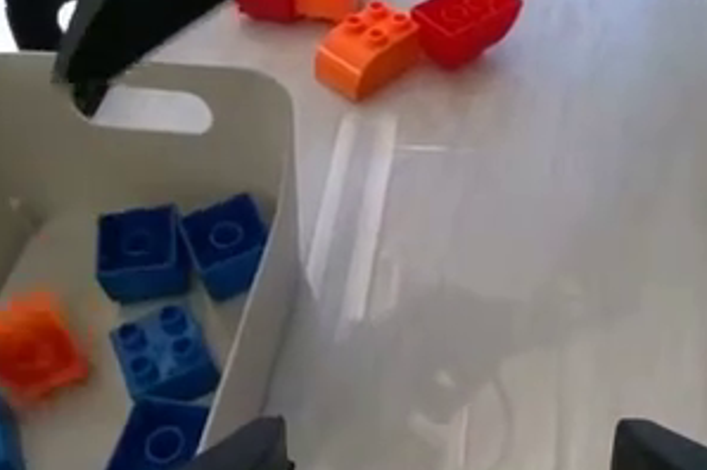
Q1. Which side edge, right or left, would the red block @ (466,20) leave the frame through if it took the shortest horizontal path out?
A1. right

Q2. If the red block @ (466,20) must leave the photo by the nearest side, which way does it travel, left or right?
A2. right

